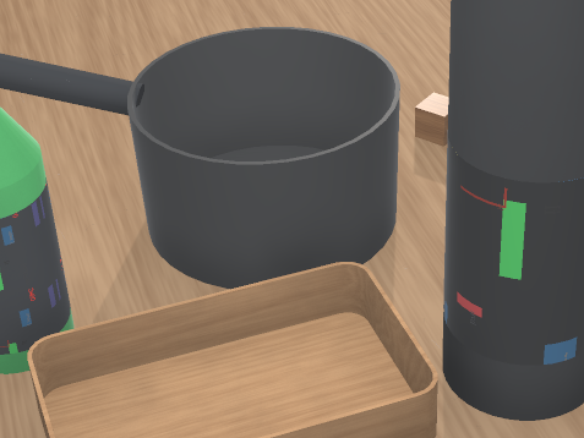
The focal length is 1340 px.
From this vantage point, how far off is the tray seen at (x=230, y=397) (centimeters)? 74.1cm.
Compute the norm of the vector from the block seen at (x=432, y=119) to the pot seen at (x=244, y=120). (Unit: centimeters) 13.3cm.
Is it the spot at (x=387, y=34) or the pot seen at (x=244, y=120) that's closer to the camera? The pot seen at (x=244, y=120).
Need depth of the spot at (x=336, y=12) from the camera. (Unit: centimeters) 112.3cm.
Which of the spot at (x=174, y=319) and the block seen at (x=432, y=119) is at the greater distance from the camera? The block seen at (x=432, y=119).
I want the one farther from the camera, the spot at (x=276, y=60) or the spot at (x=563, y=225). The spot at (x=276, y=60).
